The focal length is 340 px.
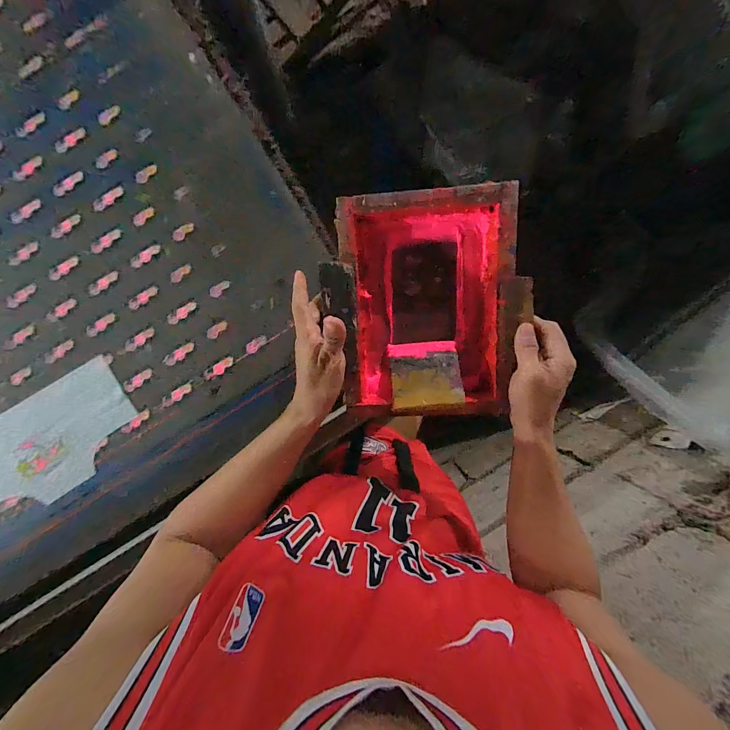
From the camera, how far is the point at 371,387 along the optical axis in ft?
1.525

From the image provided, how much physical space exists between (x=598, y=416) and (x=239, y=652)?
976 mm

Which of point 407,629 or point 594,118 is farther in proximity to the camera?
point 594,118

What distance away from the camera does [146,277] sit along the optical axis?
0.523m

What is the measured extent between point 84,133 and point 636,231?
1.554 m

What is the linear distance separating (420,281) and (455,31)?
1.666 m

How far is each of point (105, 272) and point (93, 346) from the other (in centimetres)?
11.3

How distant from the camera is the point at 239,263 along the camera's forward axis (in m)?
0.518

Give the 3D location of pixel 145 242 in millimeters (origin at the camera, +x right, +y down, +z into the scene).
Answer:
(-336, -187, 521)

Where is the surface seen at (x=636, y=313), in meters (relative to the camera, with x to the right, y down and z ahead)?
(1.031, -0.197, 1.293)

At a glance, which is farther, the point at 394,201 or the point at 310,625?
the point at 394,201

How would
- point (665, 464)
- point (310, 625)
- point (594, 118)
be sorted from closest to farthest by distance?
1. point (310, 625)
2. point (665, 464)
3. point (594, 118)

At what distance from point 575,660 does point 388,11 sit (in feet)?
6.681

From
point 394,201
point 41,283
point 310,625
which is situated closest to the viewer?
point 310,625

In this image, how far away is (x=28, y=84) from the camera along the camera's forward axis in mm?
517

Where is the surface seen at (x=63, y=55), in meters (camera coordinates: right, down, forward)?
(-0.465, -0.478, 0.525)

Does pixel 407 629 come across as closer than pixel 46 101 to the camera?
Yes

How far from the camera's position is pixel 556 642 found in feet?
0.774

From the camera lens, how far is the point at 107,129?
523 mm

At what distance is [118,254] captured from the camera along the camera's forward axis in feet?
1.706

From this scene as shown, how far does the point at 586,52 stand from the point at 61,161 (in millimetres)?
1608

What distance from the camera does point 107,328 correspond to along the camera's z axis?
1.707 feet

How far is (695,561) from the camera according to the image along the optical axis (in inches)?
18.11
